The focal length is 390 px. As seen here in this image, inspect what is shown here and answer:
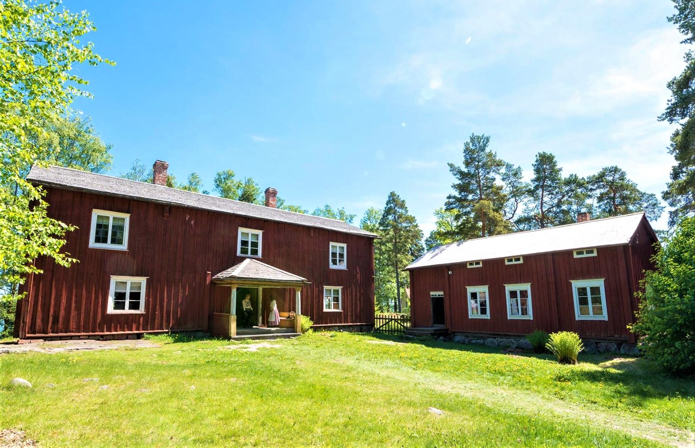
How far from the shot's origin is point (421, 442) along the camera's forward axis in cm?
558

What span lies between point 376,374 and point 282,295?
11995mm

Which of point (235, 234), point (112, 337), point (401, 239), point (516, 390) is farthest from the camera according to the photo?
point (401, 239)

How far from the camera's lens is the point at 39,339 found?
1431 centimetres

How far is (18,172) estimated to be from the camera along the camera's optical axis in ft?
31.8

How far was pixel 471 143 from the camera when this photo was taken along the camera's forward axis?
4025cm

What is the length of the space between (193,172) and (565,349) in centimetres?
4207

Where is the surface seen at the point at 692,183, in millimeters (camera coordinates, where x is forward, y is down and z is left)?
(21516, -2239, -19033)

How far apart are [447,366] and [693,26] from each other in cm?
2173

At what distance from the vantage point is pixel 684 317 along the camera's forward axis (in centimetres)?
1065

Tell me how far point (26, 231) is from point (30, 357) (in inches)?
147

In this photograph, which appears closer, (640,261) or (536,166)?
(640,261)

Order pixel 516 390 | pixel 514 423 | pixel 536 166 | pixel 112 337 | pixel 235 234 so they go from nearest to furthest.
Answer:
1. pixel 514 423
2. pixel 516 390
3. pixel 112 337
4. pixel 235 234
5. pixel 536 166

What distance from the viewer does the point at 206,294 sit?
1852 cm

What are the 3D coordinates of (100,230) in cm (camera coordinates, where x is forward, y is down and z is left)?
(1606, 26, 1017)

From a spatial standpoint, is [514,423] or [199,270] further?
[199,270]

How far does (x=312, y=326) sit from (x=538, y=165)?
29.8 metres

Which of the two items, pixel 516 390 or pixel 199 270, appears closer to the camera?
pixel 516 390

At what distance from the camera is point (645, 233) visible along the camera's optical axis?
18.4 meters

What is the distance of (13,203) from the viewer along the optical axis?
1014cm

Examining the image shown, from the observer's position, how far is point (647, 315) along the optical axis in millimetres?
11891

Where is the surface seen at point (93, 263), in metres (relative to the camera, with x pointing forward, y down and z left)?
(15.60, 1.59, 10.17)

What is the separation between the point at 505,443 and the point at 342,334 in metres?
15.9
